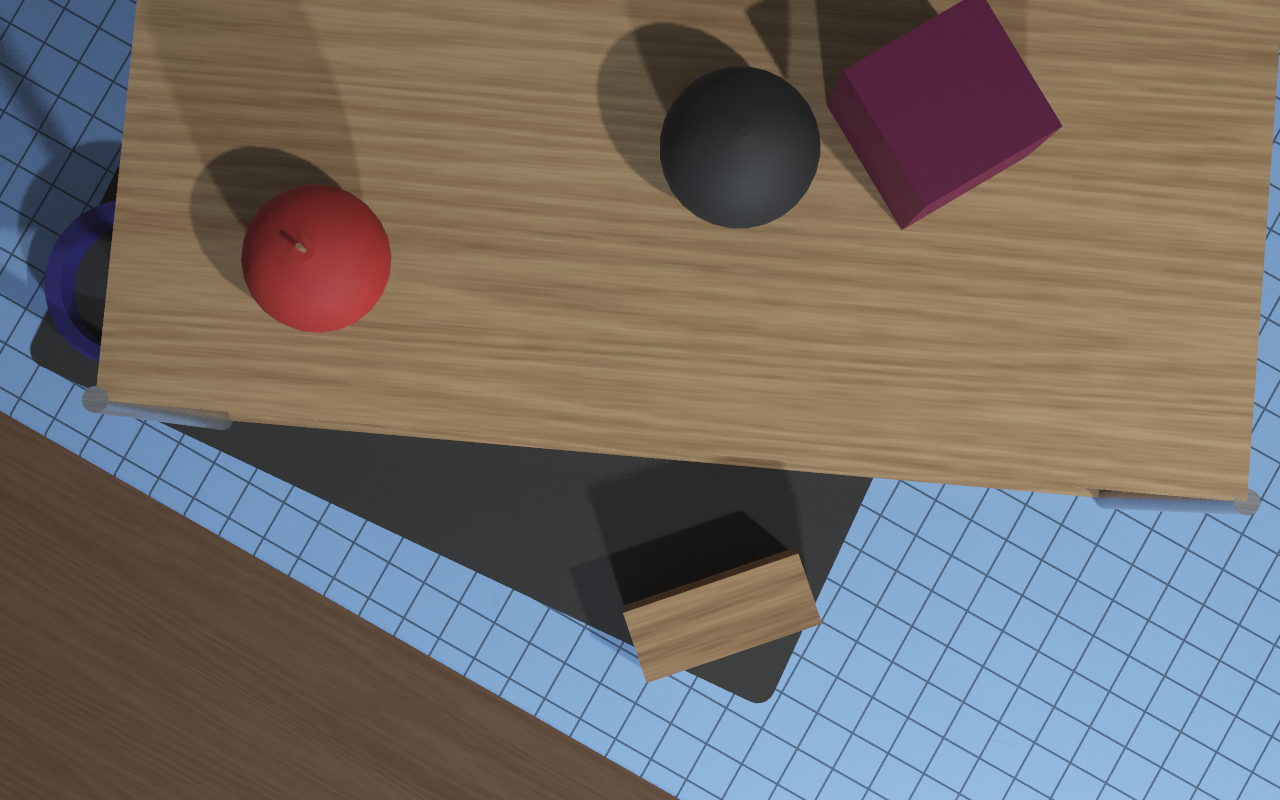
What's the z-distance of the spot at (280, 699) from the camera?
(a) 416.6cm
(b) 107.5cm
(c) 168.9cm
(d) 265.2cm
c
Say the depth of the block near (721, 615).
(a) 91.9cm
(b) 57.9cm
a
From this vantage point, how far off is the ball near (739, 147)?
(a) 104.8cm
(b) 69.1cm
b
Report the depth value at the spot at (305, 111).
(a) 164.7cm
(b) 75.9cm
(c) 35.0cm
b
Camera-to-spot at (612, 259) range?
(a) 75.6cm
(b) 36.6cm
a
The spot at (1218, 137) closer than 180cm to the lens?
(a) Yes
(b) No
a
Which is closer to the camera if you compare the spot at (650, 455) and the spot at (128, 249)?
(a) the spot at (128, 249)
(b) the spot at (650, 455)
a
